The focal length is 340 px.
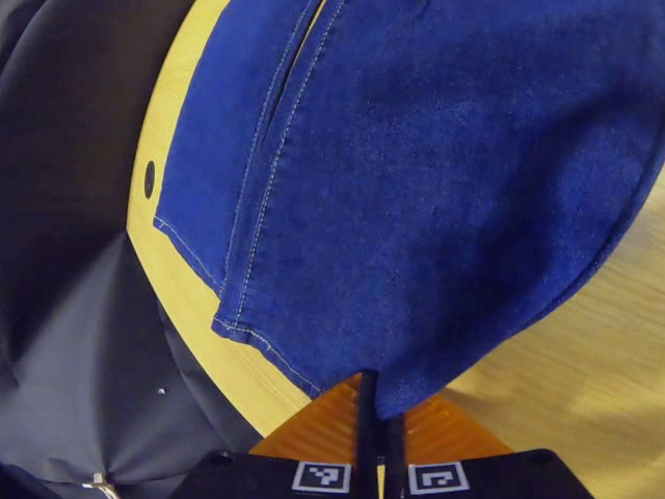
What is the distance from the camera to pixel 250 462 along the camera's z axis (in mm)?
66

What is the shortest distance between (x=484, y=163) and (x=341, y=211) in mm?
66

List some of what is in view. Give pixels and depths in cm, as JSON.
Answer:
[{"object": "jeans", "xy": [436, 127], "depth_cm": 10.7}]

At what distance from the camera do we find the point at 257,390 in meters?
0.216

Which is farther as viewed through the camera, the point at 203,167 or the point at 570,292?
the point at 203,167

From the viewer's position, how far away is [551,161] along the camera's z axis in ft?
0.256

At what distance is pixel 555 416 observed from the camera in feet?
0.272

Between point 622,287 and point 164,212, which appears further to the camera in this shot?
point 164,212

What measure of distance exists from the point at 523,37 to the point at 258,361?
9.46 inches

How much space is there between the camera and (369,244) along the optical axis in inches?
5.18

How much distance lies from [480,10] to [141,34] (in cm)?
49.7

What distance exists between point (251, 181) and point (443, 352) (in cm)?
14.7

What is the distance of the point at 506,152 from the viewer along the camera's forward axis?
8.9cm

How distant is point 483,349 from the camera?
0.099 meters

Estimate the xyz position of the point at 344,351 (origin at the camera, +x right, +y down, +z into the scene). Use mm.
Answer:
(4, 52, 143)

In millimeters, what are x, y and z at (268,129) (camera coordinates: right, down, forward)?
(-39, -77, 178)

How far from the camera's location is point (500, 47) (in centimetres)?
8.3

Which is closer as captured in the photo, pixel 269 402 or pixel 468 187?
pixel 468 187
